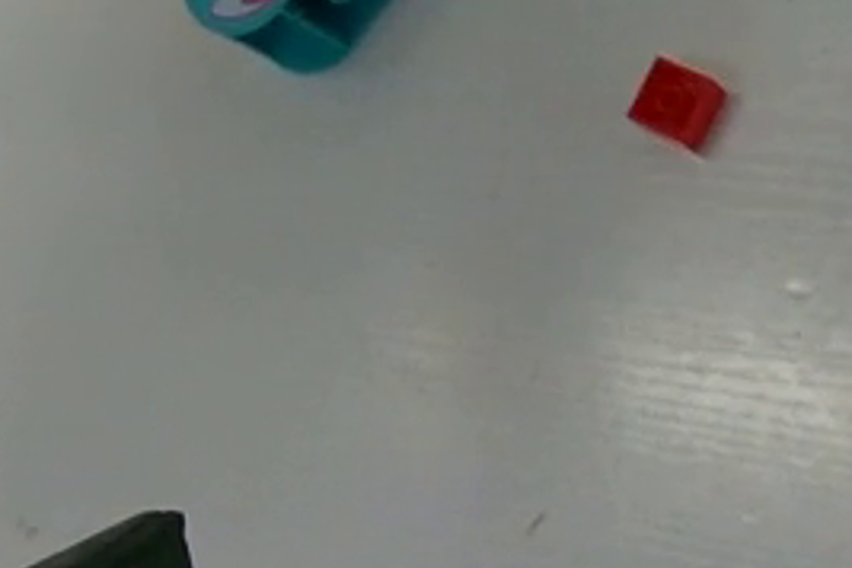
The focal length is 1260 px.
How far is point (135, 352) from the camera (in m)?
0.352
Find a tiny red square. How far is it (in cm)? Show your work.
Pixel: (681, 103)
Endpoints: (642, 85), (714, 120)
Size in pixels = √((714 − 642)² + (120 − 85)²) = 80 px
Actual size ≈ 1.8 cm
Distance from the camera = focal length × actual size / size in pixels = 1260 × 1.8 / 80 = 28.4 cm
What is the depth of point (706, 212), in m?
0.289
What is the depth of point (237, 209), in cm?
34.2
